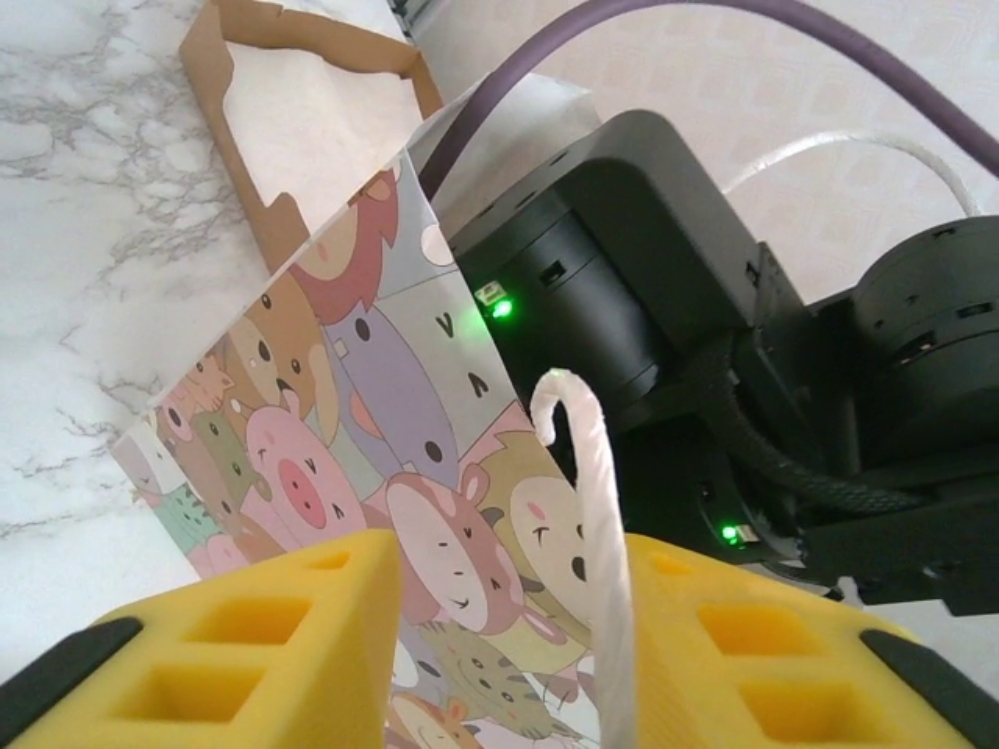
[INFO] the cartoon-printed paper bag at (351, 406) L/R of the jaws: Left.
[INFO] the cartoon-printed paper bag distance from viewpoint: 17.1 centimeters.
